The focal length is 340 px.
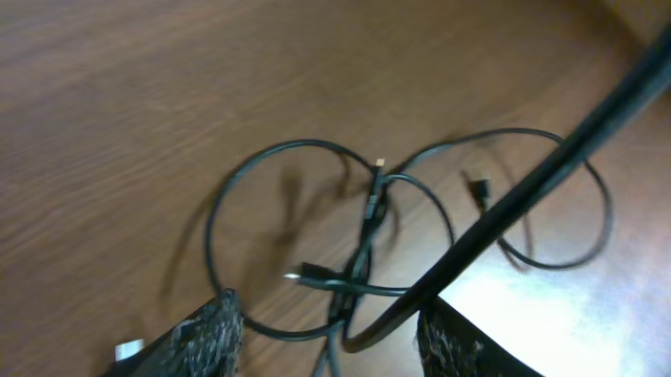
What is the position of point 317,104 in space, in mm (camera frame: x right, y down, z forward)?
(-19, -84, 338)

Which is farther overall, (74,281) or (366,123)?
(366,123)

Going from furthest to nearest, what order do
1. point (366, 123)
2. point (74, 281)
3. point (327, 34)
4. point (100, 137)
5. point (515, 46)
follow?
point (515, 46) → point (327, 34) → point (366, 123) → point (100, 137) → point (74, 281)

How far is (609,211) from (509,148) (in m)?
0.15

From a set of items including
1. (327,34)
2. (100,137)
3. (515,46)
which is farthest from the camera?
(515,46)

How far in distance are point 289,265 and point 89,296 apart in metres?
0.14

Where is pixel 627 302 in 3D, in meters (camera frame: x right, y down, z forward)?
(0.320, 0.124, 0.370)

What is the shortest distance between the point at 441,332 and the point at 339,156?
25.7 centimetres

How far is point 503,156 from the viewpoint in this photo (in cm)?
38.7

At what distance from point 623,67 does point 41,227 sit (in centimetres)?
74.7

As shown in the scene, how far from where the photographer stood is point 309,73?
0.35 meters

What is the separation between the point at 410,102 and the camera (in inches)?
14.72

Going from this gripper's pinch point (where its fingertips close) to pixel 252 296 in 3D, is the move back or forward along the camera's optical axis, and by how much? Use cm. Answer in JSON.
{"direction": "forward", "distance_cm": 16.6}

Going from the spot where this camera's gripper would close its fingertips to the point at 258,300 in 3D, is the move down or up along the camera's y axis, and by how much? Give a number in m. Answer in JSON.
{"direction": "down", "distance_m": 0.052}

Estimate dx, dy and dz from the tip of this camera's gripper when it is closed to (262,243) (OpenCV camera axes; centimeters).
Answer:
(-5.9, 1.1, 18.2)

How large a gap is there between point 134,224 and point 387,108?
258mm

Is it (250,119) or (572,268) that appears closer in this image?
(250,119)

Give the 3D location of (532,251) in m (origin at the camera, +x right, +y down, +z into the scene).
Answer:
(0.205, 0.066, 0.354)

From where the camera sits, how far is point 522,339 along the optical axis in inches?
12.47

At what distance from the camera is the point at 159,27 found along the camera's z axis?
0.32 m

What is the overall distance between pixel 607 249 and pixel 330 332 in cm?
34.1

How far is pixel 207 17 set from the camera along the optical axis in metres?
0.33

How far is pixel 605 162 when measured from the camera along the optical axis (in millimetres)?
436

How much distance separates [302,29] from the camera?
0.36 m

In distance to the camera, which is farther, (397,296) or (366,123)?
(366,123)

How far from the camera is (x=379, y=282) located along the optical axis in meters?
0.29

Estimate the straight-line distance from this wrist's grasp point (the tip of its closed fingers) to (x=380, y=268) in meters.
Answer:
0.21
